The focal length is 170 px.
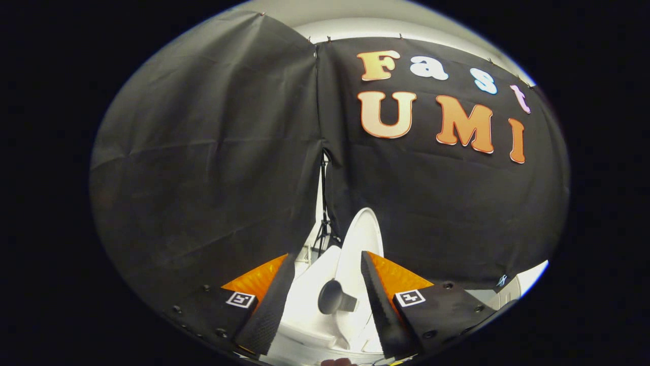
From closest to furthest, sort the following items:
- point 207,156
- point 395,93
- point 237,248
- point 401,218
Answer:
point 207,156 → point 237,248 → point 395,93 → point 401,218

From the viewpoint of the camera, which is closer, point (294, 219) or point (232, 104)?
point (232, 104)

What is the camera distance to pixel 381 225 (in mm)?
1147

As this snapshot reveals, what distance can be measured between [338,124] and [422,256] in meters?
1.28

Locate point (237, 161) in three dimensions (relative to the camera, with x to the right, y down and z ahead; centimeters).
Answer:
(-38.0, -13.2, 60.1)

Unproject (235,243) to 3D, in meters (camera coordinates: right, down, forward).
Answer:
(-0.424, 0.274, 0.625)

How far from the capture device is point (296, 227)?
3.542ft

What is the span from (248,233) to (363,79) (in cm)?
127.2

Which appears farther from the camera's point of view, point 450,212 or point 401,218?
point 401,218

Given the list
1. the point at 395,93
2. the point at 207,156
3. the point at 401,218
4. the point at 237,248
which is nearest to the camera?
the point at 207,156

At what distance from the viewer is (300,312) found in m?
0.27

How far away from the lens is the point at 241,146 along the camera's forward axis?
1.989 feet

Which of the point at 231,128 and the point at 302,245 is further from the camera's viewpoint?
the point at 302,245

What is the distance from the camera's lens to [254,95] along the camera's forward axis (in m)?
0.58

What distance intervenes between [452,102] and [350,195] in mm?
1067

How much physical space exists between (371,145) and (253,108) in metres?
0.74

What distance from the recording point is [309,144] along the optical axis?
106.5 centimetres

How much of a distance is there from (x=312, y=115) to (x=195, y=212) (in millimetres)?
967

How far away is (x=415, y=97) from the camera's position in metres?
0.75

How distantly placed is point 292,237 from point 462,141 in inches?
49.77

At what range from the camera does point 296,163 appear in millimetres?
979

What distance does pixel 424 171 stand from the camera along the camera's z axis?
2.873 ft

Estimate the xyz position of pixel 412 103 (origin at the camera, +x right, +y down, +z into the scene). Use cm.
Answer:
(49.4, -59.0, 78.0)
